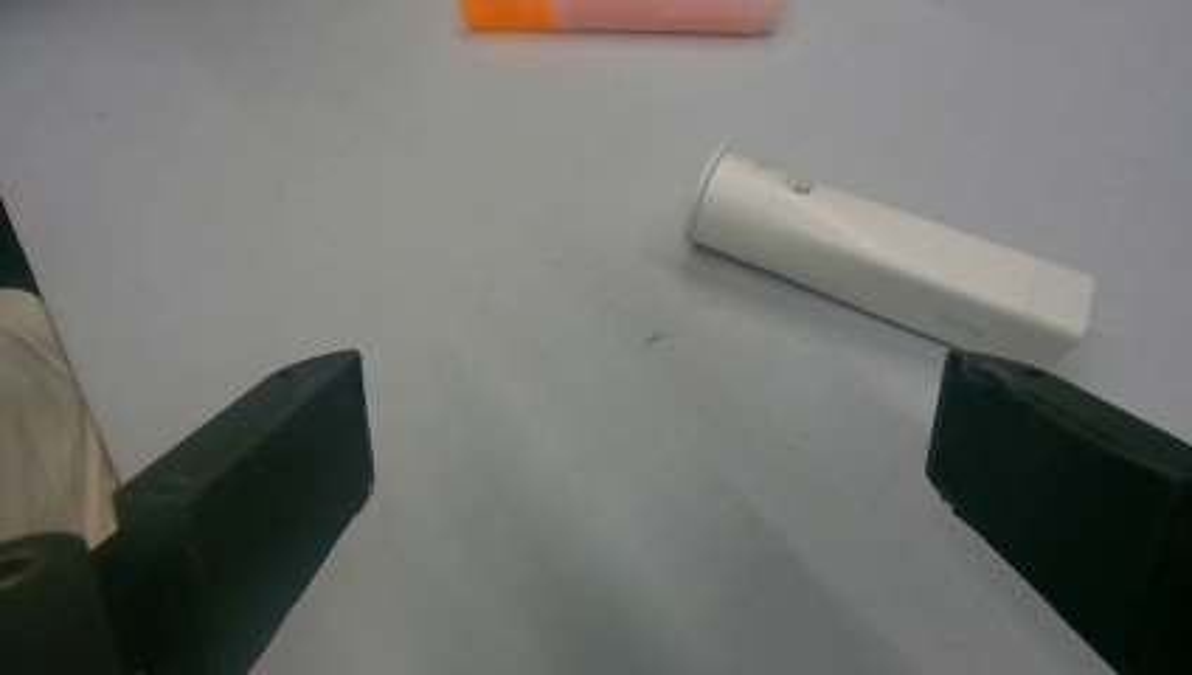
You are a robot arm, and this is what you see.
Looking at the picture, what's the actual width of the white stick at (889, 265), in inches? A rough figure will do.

Approximately 1 in.

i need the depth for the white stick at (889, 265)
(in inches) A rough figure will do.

Maybe 5 in.

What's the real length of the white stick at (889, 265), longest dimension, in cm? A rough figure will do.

It measures roughly 9 cm.

